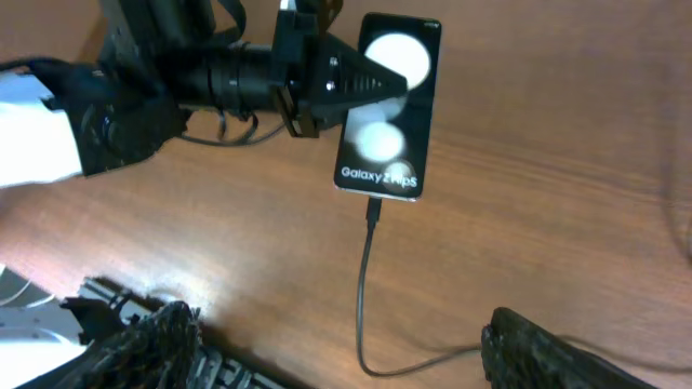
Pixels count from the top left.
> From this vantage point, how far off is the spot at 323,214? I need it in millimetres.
The spot at 323,214 sits about 476 millimetres away.
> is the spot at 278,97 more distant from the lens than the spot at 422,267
No.
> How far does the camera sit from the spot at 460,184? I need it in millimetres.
Somewhere near 430 millimetres.
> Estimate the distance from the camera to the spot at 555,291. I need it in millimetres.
The spot at 555,291 sits about 367 millimetres away.
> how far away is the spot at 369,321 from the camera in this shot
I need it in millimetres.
Close to 417 millimetres.
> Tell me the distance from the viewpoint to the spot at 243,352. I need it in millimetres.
Depth: 454 millimetres.
